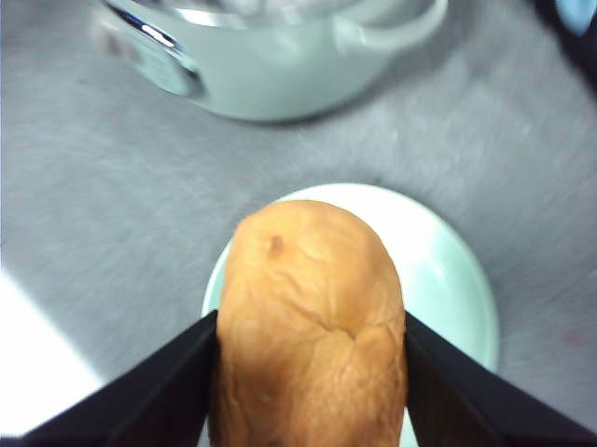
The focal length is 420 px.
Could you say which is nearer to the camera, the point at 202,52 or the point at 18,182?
the point at 202,52

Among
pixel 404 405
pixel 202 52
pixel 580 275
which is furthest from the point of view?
pixel 580 275

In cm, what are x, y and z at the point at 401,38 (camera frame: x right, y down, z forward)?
(5.4, -10.5, 24.3)

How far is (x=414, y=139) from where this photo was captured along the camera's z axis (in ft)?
1.15

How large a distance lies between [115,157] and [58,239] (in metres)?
0.08

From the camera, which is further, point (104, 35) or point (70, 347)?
point (70, 347)

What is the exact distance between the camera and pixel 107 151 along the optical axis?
0.36 metres

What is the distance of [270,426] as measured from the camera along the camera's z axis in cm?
8.5

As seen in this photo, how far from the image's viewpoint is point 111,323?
12.83 inches

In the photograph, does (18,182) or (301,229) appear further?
(18,182)

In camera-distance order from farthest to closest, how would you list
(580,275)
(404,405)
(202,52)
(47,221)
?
1. (47,221)
2. (580,275)
3. (202,52)
4. (404,405)

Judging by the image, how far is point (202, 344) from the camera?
10.1 cm

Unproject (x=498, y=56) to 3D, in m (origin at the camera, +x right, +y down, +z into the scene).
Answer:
(0.165, -0.143, 0.364)

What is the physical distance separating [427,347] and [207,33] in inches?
8.37

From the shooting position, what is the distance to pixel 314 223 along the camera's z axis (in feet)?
0.34

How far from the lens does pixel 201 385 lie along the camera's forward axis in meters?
0.10

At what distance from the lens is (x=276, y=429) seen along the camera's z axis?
0.279ft

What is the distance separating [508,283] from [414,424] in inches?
9.89

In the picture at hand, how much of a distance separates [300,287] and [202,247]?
0.841 feet

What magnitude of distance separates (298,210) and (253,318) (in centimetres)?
3.1

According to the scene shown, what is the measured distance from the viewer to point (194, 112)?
14.39 inches

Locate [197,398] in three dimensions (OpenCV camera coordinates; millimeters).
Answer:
(-25, 40, 97)

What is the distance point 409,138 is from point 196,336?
287 mm
